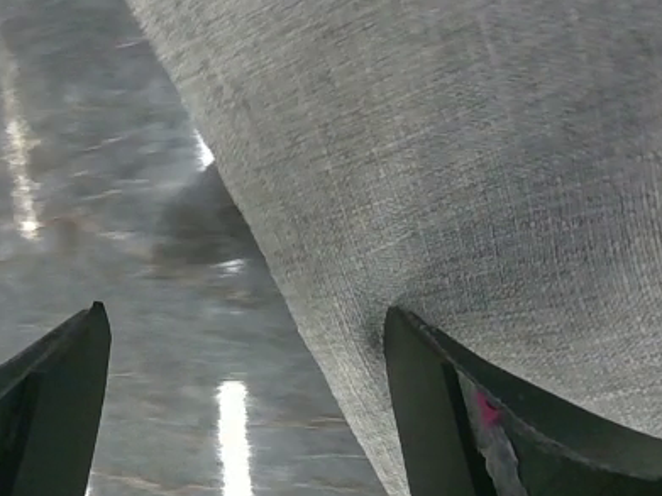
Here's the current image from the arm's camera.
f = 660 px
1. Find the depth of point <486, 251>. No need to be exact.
Roughly 14cm
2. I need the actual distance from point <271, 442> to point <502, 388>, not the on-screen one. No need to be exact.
Roughly 10cm
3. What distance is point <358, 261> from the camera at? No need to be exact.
Roughly 15cm
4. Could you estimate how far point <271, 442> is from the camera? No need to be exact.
Roughly 18cm
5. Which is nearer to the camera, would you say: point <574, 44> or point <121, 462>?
Point <574, 44>
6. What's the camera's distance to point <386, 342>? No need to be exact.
Roughly 15cm
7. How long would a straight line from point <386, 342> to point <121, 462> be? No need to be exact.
Roughly 10cm
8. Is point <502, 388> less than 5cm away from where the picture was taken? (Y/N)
N
